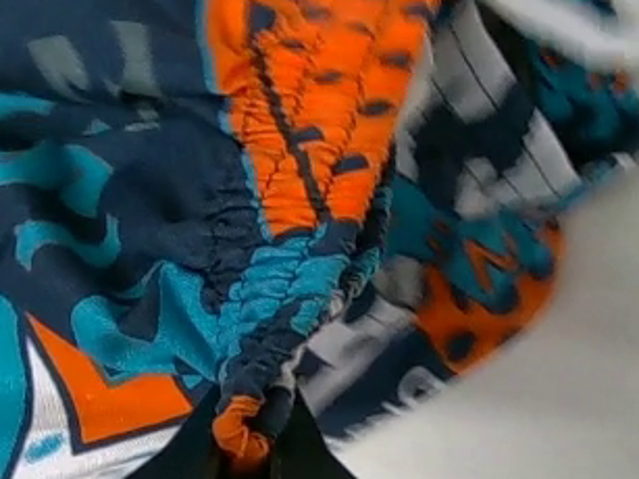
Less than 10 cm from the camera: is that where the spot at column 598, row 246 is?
no

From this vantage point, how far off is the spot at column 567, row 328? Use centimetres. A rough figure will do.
27 cm

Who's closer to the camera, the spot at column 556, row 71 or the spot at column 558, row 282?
the spot at column 556, row 71

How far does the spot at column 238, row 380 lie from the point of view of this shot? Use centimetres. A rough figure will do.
12 cm

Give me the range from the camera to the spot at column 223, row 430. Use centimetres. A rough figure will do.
11 cm

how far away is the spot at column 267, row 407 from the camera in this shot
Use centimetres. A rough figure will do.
12 cm

